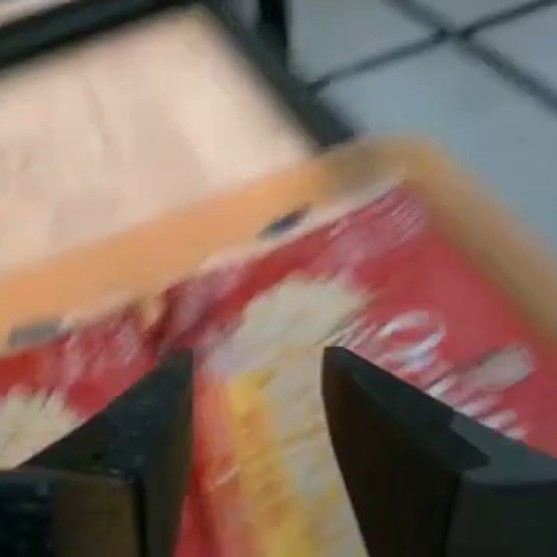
- finger-to-red popcorn bag seen at <291, 333> gap: 46 mm.
